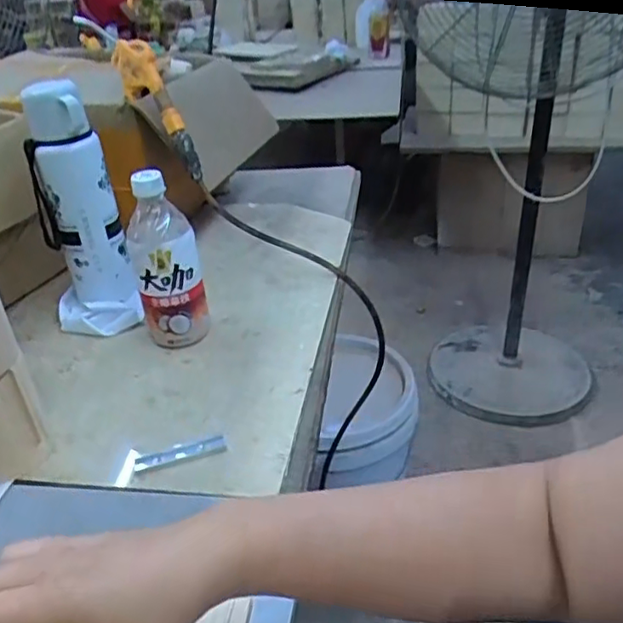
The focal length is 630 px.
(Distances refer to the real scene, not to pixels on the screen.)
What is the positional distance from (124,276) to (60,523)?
1.011 feet

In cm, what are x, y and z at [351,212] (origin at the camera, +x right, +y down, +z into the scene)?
(5.9, -14.7, 92.9)

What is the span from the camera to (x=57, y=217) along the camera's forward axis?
0.703m

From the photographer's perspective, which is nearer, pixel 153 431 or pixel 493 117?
pixel 153 431

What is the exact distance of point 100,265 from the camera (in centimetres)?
72.8

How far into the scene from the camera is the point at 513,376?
5.343 feet

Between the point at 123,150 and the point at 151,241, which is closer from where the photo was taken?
the point at 151,241

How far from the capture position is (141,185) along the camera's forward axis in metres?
0.614

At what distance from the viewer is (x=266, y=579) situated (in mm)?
305

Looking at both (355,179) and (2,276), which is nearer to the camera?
(2,276)

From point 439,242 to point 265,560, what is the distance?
2255 millimetres

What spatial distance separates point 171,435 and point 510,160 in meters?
1.802

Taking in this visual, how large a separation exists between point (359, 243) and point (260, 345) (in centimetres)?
168.1

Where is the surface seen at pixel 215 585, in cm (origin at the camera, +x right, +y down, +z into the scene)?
(-4.5, 13.0, 29.8)

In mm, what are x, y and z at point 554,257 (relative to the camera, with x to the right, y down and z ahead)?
(896, -199, 2310)

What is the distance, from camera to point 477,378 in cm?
162.9

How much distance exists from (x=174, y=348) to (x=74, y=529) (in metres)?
0.217

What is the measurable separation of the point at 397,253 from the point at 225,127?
1.367 meters

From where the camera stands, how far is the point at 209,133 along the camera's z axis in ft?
3.420

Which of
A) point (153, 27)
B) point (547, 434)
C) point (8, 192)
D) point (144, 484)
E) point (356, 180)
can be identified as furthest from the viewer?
point (153, 27)

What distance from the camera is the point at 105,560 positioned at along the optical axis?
0.973ft

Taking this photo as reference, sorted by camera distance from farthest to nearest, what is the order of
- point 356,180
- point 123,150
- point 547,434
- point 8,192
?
1. point 547,434
2. point 356,180
3. point 123,150
4. point 8,192

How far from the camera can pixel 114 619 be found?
0.283 metres
